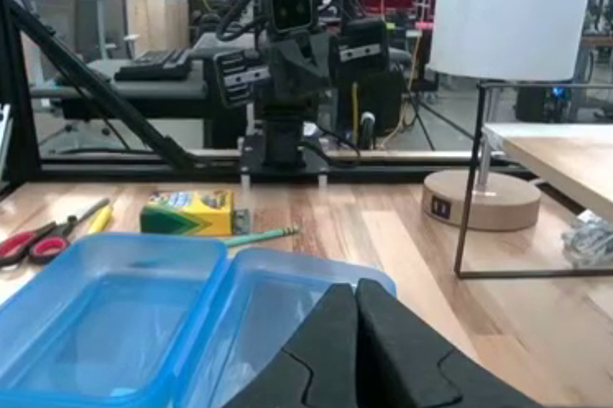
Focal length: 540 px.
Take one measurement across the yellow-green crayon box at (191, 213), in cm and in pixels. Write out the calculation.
Real span ≈ 12.5 cm
Opposite edges: (142, 213), (247, 213)
Span in the image = 247 − 142 = 105 px
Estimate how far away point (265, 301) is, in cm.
44.8
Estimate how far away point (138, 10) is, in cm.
299.4
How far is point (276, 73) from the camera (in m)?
0.551
